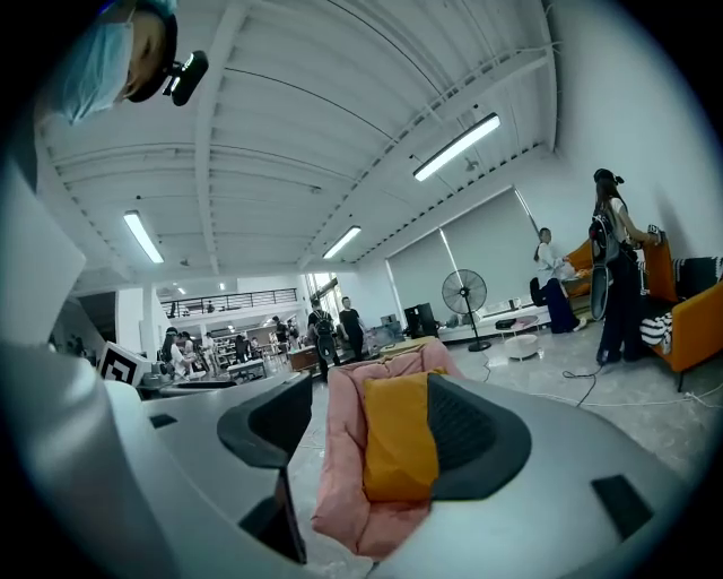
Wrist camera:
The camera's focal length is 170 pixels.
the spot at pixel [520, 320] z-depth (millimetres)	1669
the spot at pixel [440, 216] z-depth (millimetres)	3363
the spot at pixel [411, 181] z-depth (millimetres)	2414
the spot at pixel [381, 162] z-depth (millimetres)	1885
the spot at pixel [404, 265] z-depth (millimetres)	4389
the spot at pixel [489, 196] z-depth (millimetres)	2551
